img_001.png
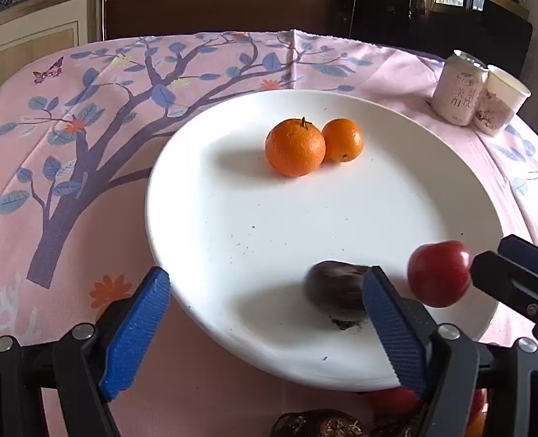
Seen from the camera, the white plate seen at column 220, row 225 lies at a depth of 7.7 inches.
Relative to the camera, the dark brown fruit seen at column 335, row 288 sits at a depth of 5.5 inches.
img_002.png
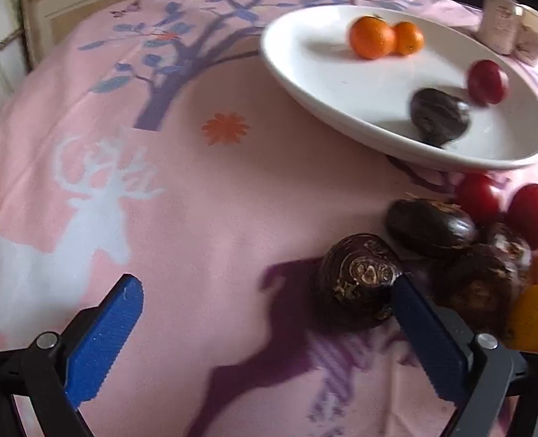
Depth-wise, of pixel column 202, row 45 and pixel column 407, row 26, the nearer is pixel column 407, row 26.
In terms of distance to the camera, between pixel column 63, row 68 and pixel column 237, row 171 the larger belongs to pixel column 63, row 68.
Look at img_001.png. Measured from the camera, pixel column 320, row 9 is 34.3 inches away.
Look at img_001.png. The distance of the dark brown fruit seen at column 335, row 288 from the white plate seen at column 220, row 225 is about 3.6 inches.
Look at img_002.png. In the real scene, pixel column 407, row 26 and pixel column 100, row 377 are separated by 13.3 inches, point to point.
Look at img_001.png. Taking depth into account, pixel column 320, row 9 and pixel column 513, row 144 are 33.9 inches apart.
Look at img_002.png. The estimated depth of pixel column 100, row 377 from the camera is 2.9 inches.
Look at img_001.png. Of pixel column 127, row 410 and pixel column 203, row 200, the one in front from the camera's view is pixel column 127, row 410.
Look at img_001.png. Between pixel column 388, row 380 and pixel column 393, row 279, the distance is 3.2 inches.
